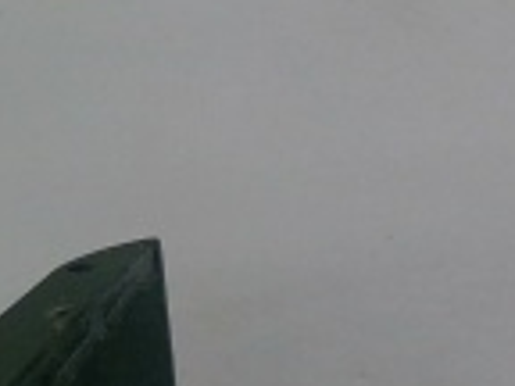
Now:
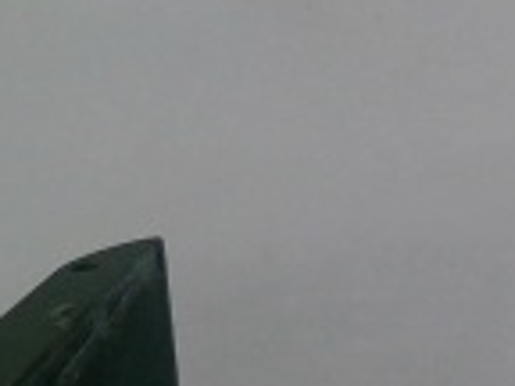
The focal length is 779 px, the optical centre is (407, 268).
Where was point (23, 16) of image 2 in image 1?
[138, 10]
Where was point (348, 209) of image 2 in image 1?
[458, 194]
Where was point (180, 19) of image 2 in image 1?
[285, 16]
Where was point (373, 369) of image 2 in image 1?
[494, 341]
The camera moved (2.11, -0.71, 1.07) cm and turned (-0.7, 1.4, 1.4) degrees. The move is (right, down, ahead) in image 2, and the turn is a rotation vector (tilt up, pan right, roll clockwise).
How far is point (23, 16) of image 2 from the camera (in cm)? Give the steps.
Same point in image 1: (138, 10)
Lens distortion: small
Corrected for the turn = (138, 10) rotated by (0.7, -1.4, -1.4) degrees = (109, 4)
Parallax in x = 109 − 23 = 86 px
Pixels from centre = 109 − 407 = -298 px
Depth = (focal length × move right − pixels from centre × move ahead) ÷ parallax = (779 × 2.11 − (-298) × 1.07) ÷ 86 = (1643.69 − (-318.86)) ÷ 86 = 1962.55 ÷ 86 = 22.8 cm
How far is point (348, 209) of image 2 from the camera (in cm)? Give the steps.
Same point in image 1: (458, 194)
Lens distortion: small
Corrected for the turn = (458, 194) rotated by (0.7, -1.4, -1.4) degrees = (437, 183)
Parallax in x = 437 − 348 = 89 px
Pixels from centre = 437 − 407 = 30 px
Depth = (focal length × move right − pixels from centre × move ahead) ÷ parallax = (779 × 2.11 − 30 × 1.07) ÷ 89 = (1643.69 − 32.1) ÷ 89 = 1611.59 ÷ 89 = 18.1 cm
